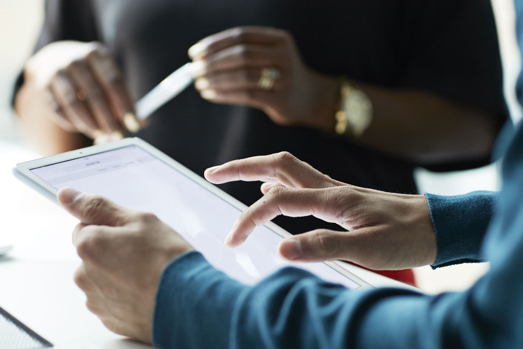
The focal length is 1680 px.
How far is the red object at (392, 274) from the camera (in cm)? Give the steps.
Edge pixels: (345, 262), (417, 284)
Real size ≈ 6.4 cm
Apparent size = √((417 - 345)² + (284 - 262)²) = 75 px
Distance = focal length · real size / apparent size = 1680 · 6.4 / 75 = 143.4 cm
